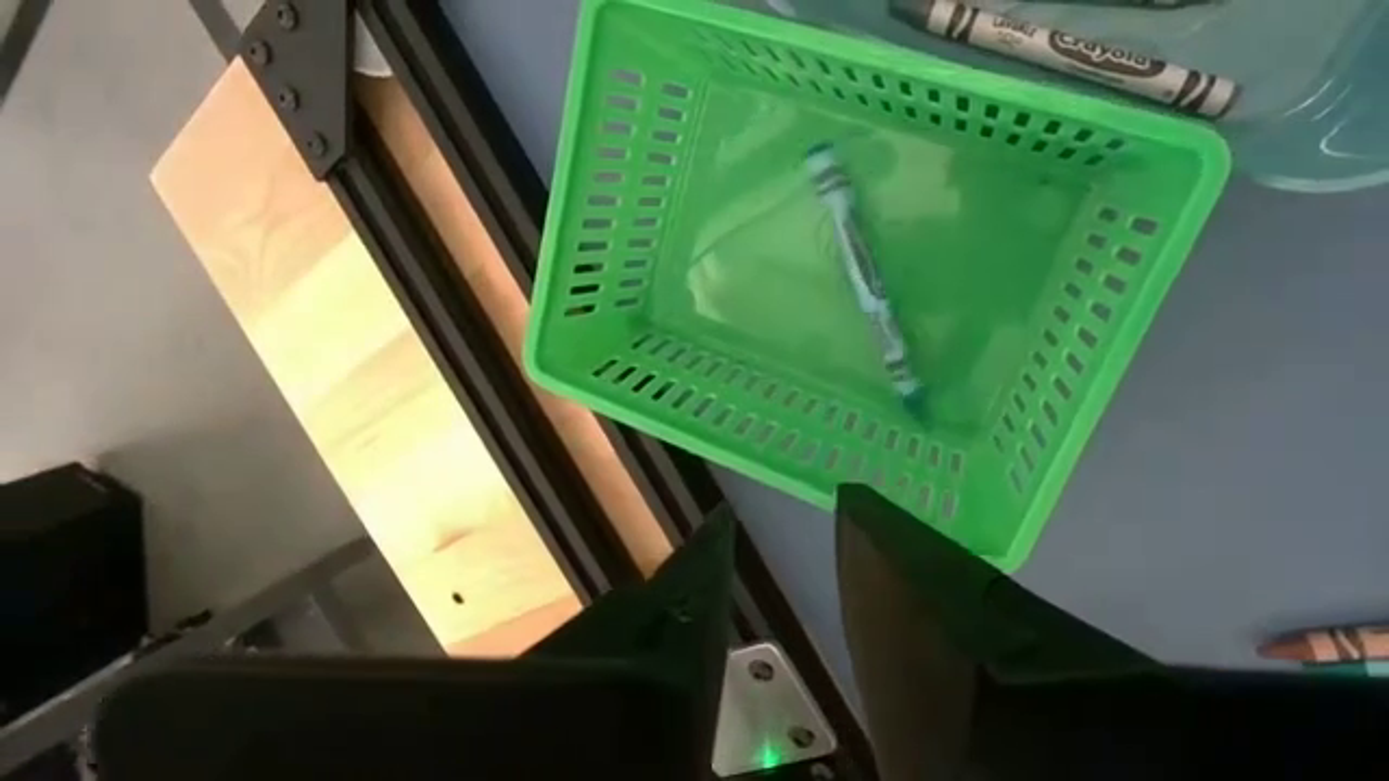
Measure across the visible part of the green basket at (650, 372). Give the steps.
True span: about 15.3 cm
Edge pixels: (548, 211), (1136, 353)
Span in pixels = sqrt((1136 - 548)^2 + (353 - 211)^2) = 605 px
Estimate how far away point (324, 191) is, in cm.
29.8
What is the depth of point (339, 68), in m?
0.255
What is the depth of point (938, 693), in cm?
6.6
